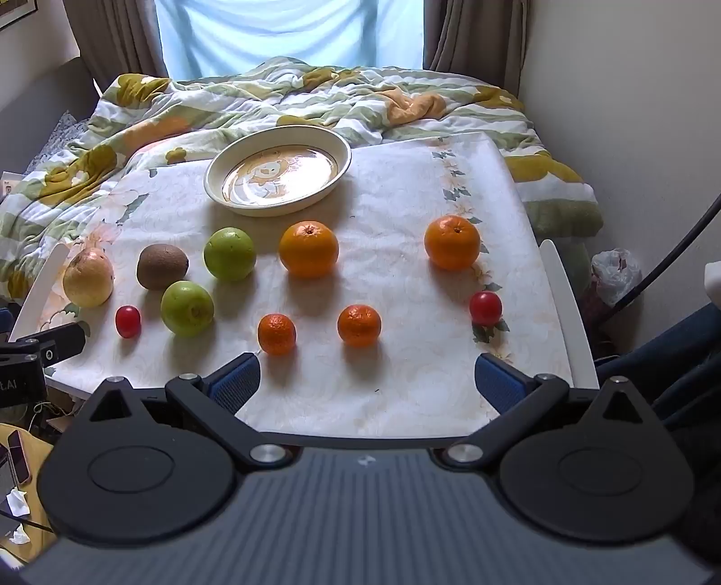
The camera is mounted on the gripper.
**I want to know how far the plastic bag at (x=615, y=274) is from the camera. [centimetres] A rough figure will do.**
64 centimeters

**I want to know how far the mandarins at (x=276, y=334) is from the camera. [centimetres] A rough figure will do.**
26 centimeters

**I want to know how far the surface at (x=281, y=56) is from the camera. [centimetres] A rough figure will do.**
120 centimeters

